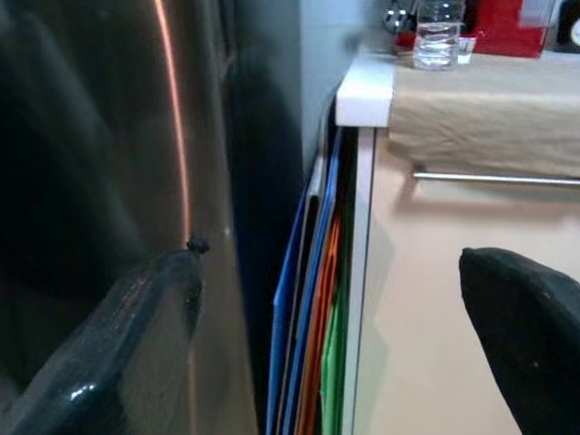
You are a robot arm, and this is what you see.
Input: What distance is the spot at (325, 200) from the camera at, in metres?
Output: 0.409 m.
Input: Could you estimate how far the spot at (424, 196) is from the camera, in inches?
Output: 19.3 in.
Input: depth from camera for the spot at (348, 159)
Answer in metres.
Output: 0.507 m.
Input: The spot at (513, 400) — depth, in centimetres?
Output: 7.8 cm.
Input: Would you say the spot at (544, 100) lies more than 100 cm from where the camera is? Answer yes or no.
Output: No.
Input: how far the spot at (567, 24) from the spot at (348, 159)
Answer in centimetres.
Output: 58.5 cm.
